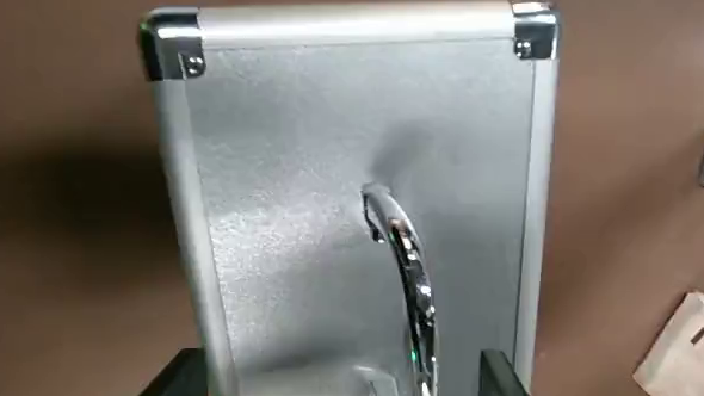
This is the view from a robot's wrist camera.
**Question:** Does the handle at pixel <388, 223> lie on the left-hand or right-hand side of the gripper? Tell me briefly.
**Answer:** Right, judging by the image.

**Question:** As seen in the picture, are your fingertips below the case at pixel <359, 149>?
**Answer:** Yes.

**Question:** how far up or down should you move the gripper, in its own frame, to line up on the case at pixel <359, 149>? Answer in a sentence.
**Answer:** Move 7 cm up.

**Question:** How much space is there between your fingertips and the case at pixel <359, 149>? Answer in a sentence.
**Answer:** The gap is 8 cm.

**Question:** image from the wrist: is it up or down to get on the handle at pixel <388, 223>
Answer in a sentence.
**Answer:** Camera frame says up.

